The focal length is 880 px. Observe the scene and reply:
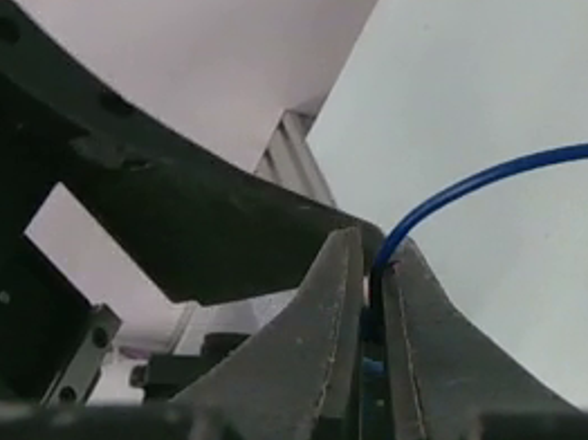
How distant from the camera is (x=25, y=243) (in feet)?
0.811

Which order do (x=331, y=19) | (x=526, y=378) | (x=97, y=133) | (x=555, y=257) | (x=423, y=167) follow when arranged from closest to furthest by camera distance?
(x=526, y=378)
(x=97, y=133)
(x=555, y=257)
(x=423, y=167)
(x=331, y=19)

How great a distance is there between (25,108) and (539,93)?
0.320m

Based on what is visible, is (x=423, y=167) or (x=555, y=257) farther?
(x=423, y=167)

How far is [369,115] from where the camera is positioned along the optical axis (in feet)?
2.063

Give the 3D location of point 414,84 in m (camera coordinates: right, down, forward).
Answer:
(0.081, -0.092, 0.583)

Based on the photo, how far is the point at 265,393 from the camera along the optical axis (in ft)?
0.271

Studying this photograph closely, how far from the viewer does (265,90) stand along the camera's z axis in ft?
2.425

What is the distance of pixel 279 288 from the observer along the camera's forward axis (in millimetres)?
243

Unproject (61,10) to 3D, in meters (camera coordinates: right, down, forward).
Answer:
(-0.169, -0.155, 0.653)

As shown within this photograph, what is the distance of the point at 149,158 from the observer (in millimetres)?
224

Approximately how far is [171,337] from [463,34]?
46.1 cm

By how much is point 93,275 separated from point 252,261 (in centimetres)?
59.6

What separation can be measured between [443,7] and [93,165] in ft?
1.286

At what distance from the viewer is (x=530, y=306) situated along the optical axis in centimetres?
44.7

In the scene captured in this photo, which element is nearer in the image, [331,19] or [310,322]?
[310,322]

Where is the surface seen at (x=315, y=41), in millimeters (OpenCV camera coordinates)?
(18, -148, 719)

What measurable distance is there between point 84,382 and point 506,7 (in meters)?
0.362

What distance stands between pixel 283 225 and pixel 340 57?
0.530 meters

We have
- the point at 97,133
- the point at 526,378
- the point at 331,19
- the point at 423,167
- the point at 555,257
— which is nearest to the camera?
the point at 526,378

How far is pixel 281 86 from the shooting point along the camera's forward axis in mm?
739

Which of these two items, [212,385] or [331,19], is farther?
[331,19]

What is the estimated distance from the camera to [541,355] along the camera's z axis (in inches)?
17.10
